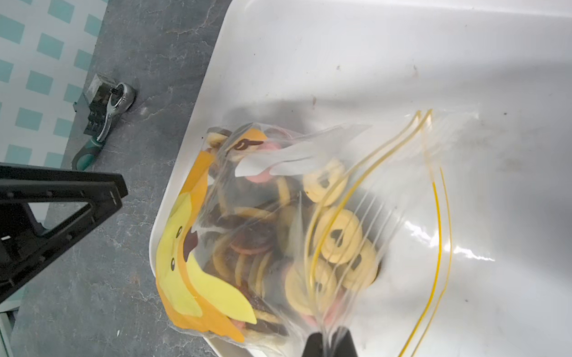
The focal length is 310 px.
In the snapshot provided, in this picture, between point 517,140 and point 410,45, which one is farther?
point 410,45

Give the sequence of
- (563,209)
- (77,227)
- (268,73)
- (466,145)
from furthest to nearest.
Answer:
(268,73), (77,227), (466,145), (563,209)

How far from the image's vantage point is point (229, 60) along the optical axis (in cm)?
30.3

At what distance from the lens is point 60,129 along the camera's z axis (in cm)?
60.8

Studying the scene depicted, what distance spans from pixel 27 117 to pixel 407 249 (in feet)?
2.15

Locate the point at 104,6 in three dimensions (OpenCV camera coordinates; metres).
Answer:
(-0.322, -0.289, 0.603)

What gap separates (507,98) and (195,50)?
30.5 cm

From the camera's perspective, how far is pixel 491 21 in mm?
157

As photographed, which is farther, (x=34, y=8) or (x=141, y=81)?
(x=34, y=8)

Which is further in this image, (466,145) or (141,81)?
(141,81)

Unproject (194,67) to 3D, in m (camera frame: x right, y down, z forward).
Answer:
(-0.095, -0.111, 0.345)

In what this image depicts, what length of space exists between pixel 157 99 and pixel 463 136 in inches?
13.40

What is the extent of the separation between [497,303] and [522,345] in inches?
0.74

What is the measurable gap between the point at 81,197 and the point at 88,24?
0.52 m

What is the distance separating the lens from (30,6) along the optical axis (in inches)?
21.23

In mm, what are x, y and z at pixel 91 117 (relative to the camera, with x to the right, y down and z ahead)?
(-256, -76, 449)

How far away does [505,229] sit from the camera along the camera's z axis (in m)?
0.14

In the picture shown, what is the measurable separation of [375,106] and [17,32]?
60.8 centimetres

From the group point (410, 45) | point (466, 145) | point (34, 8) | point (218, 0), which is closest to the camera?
point (466, 145)

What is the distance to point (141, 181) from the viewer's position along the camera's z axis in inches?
14.90

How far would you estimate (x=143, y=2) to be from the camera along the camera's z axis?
0.45 m

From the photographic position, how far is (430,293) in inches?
6.17

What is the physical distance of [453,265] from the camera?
151 mm
